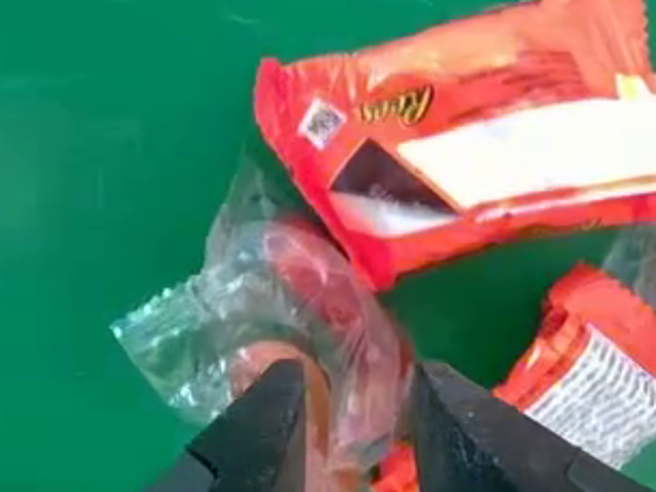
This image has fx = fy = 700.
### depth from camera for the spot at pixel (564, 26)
The depth is 6 inches.

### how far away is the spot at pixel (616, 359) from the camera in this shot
Looks like 6 inches.

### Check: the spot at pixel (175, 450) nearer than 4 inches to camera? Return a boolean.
False

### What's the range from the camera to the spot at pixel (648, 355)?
6 inches or so.

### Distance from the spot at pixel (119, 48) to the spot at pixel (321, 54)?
The distance is about 2 inches.

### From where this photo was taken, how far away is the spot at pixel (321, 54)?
Depth: 6 inches.

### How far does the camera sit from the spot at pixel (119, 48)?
Somewhere near 6 inches.

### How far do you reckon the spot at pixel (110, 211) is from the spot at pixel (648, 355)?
Close to 5 inches.

